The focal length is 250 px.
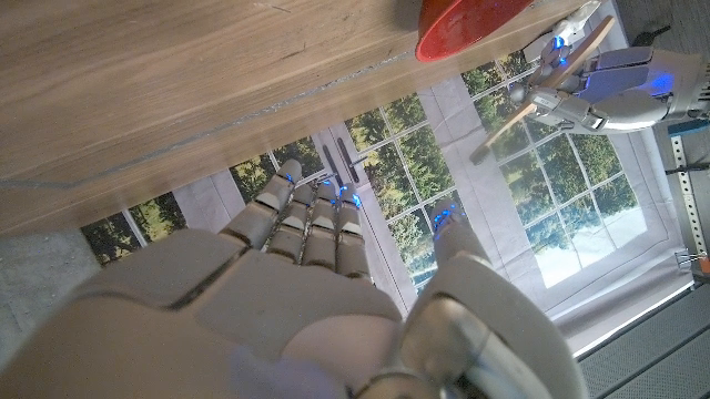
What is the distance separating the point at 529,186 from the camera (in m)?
0.765

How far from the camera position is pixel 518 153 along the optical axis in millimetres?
761

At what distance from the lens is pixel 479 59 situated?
0.682 meters

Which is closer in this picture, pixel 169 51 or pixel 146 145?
pixel 169 51

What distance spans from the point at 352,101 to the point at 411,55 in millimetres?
154

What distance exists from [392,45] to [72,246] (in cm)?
81.6

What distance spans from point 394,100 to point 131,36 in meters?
0.596

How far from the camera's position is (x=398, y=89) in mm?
624

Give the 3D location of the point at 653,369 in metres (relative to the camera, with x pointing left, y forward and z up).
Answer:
(-1.528, 1.293, -0.775)

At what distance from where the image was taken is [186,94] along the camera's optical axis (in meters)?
0.294

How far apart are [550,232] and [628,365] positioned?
1145 mm

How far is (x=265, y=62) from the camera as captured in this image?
0.296 meters

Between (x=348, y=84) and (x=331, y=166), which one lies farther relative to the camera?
(x=331, y=166)

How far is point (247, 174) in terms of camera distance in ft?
2.190

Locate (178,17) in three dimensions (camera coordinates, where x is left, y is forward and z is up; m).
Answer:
(0.143, 0.197, 0.140)

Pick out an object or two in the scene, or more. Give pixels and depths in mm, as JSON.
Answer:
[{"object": "red bowl", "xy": [472, 26], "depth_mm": 348}]

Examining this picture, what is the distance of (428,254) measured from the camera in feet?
2.403

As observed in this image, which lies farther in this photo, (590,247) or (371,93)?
(590,247)
